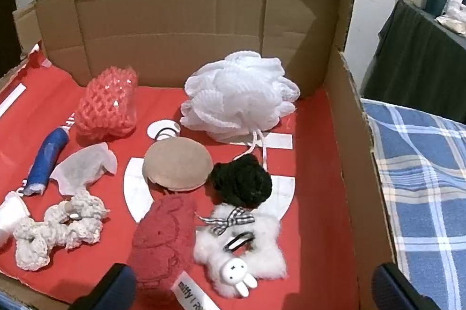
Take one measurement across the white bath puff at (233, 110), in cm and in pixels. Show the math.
Actual size ≈ 8.3 cm
Edge pixels: (219, 142), (259, 54)
Apparent size = √((259 − 219)² + (142 − 54)²) = 97 px
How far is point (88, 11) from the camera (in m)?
0.235
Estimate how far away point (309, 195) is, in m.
0.211
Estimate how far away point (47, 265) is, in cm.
15.4
